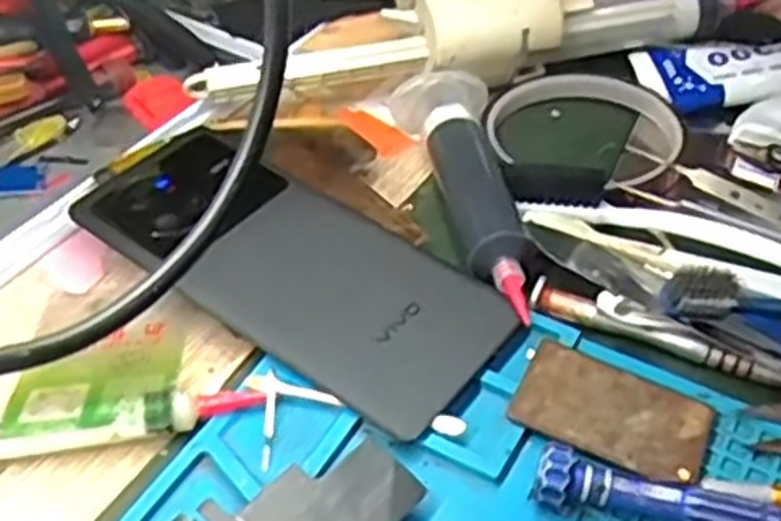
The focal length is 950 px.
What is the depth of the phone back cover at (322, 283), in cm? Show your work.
Edge pixels: (138, 163), (468, 381)
Physical span ≈ 14.4 cm
Span in pixels = √((468 - 138)² + (381 - 163)²) = 396 px
Distance from the camera = focal length · physical span / span in pixels = 950 · 14.4 / 396 = 34.5 cm
